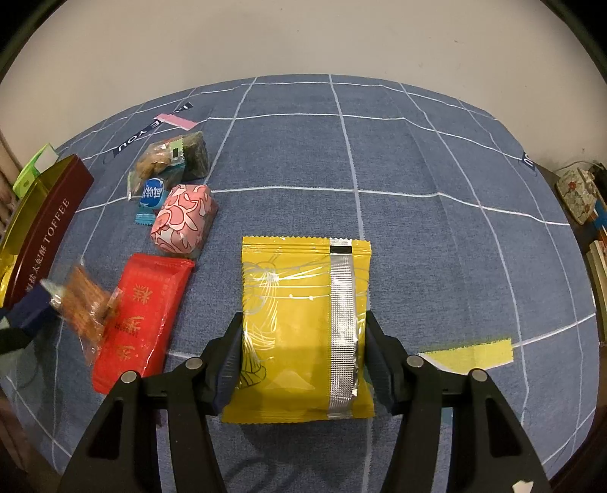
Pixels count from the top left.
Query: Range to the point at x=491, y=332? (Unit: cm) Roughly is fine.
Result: 11 cm
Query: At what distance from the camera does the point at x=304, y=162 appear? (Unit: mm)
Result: 188 mm
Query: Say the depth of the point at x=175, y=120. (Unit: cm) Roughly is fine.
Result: 25 cm
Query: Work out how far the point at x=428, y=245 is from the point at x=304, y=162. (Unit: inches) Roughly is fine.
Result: 5 in
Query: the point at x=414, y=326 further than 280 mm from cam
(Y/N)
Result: N
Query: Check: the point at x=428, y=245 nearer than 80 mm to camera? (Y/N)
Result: N
